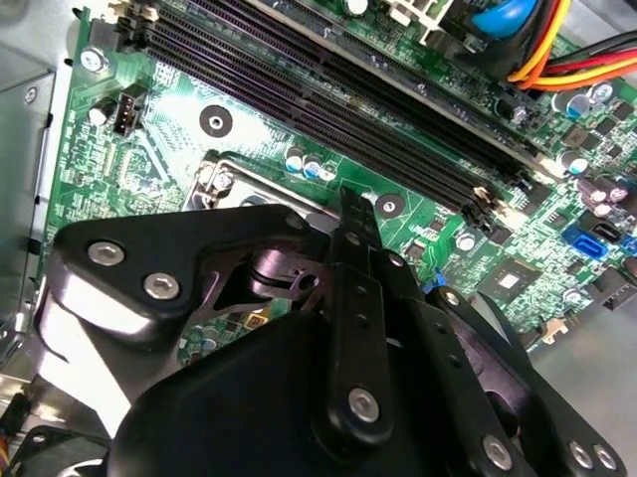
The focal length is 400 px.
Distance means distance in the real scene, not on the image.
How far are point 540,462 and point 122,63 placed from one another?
0.528 feet

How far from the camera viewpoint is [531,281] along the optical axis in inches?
7.25

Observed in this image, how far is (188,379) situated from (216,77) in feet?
0.334

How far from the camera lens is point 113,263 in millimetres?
70

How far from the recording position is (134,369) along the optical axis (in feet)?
0.217

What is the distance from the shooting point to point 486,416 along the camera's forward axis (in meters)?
0.072

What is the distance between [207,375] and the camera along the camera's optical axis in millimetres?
64

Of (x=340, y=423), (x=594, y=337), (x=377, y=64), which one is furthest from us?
(x=594, y=337)

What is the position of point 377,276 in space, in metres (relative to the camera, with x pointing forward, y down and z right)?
(0.117, 0.012, 0.018)

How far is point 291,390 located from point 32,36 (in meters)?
0.149

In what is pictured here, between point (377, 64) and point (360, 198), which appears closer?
point (377, 64)

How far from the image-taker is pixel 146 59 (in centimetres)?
13.0

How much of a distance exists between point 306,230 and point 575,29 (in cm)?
11.5

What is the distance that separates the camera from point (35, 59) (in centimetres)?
13.8

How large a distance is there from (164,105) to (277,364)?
0.353 ft

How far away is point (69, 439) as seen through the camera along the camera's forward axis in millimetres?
161

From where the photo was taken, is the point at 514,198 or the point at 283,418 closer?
the point at 283,418

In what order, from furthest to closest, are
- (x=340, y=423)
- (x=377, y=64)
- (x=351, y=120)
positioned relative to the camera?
(x=351, y=120), (x=377, y=64), (x=340, y=423)

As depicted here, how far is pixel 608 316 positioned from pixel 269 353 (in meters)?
0.196

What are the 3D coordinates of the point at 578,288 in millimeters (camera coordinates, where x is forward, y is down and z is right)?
(187, 25, 125)

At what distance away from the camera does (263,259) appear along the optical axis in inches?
4.34

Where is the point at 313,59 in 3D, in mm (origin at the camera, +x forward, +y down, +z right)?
(125, -57, -1)
